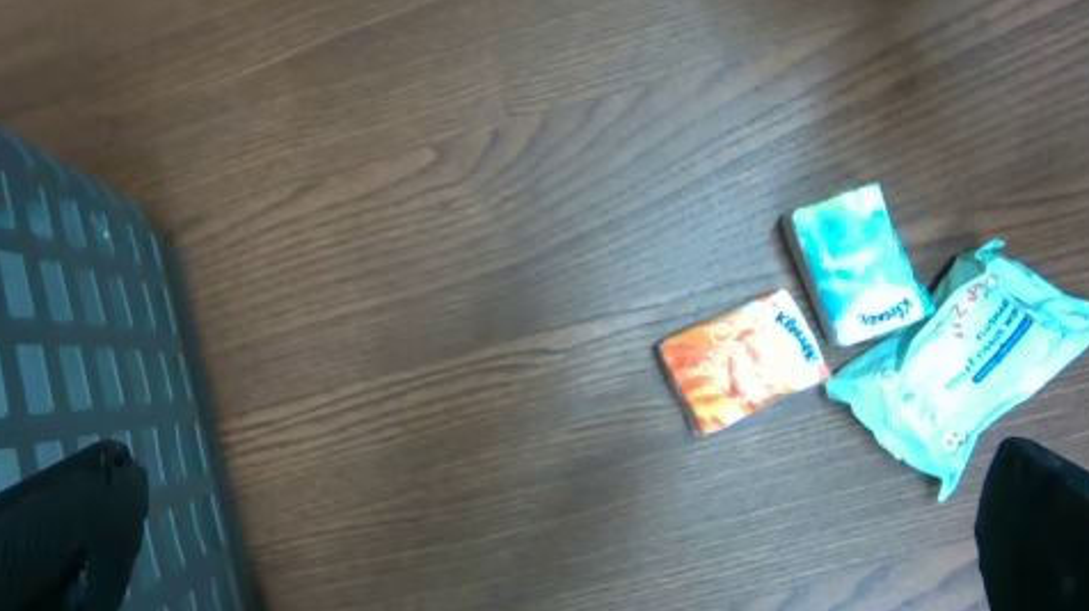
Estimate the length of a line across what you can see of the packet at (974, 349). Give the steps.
Physical size ≈ 11.9 cm
Endpoints: (882, 446), (1042, 279)
Size in pixels = sqrt((1042 - 882)^2 + (446 - 279)^2) = 231 px
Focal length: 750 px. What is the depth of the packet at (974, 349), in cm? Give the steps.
Depth = focal length * physical size / size in pixels = 750 * 11.9 / 231 = 38.6 cm
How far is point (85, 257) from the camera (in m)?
0.33
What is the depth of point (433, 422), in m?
0.42
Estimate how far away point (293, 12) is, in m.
0.47
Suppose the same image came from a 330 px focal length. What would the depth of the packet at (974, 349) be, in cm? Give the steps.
Depth = focal length * physical size / size in pixels = 330 * 11.9 / 231 = 17.0 cm
